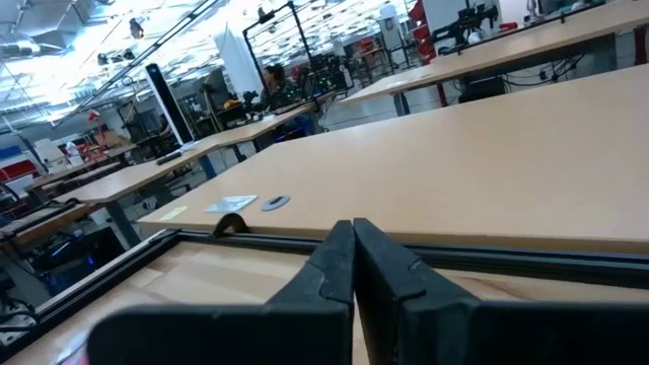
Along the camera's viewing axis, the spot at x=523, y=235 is 371 mm out.
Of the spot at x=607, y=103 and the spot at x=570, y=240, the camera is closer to the spot at x=570, y=240.
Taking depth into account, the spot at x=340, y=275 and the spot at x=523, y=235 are 378 mm apart.
